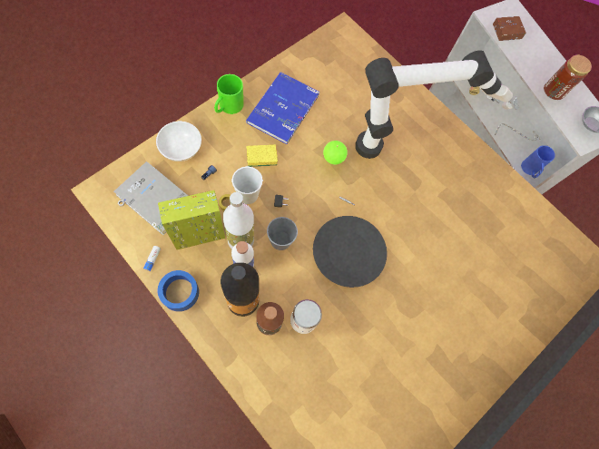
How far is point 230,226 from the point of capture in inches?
44.72

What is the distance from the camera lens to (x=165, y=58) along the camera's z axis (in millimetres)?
2471

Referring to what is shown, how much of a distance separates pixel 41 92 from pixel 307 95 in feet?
5.26

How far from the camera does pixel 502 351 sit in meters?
1.28

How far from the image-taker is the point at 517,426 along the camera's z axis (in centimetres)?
197.3

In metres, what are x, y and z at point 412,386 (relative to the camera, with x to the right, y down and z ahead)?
(0.299, 0.431, 1.228)

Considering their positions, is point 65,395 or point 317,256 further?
point 65,395

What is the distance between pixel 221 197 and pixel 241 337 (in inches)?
16.01

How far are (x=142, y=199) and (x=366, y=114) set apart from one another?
686 mm

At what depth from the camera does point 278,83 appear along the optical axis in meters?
1.50

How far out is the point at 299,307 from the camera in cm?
116.4

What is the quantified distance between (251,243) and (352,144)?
0.46 m

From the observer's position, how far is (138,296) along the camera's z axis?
2026 mm

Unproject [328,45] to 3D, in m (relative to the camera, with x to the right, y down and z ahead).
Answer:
(0.101, -0.615, 1.595)

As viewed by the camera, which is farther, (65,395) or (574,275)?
(65,395)

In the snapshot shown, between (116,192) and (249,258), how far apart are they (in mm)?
452

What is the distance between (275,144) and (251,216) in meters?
0.35

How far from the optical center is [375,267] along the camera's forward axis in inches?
52.01

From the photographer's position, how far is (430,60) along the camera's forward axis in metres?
2.61

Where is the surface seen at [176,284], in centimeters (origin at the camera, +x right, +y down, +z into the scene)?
(-34.0, 16.5, 126.8)
